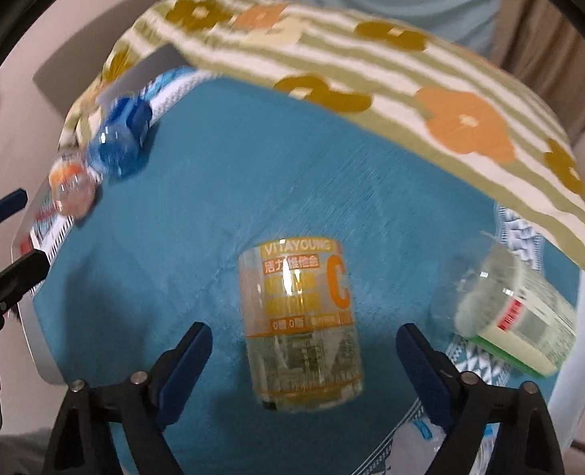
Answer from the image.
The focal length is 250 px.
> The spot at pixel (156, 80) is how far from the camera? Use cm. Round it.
31 cm.
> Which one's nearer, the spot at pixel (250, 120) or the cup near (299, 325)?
The cup near (299, 325).
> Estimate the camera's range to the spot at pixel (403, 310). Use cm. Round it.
14 cm.
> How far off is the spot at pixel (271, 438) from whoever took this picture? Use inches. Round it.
5 in.
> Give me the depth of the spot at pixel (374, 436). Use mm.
115 mm.
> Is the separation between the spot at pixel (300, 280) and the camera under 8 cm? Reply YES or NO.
NO.
